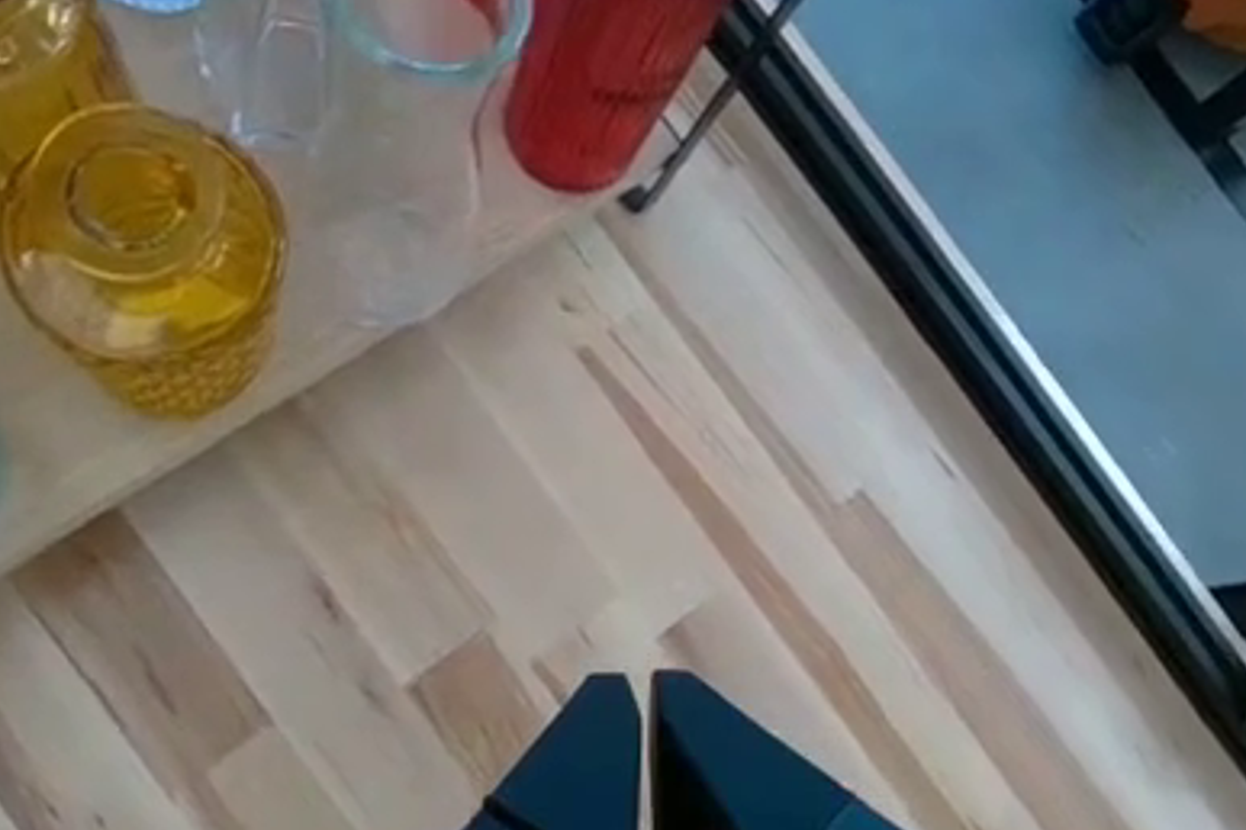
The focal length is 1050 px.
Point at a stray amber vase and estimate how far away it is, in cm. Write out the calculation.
Pixel: (140, 210)
Opposite edges: (64, 349), (246, 158)
Size in the image = √((246 - 64)² + (349 - 158)²) = 264 px
True size ≈ 6.9 cm
Depth = focal length · true size / size in the image = 1050 · 6.9 / 264 = 27.4 cm
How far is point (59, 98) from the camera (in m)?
0.26
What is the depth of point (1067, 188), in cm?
159.3
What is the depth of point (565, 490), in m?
0.42
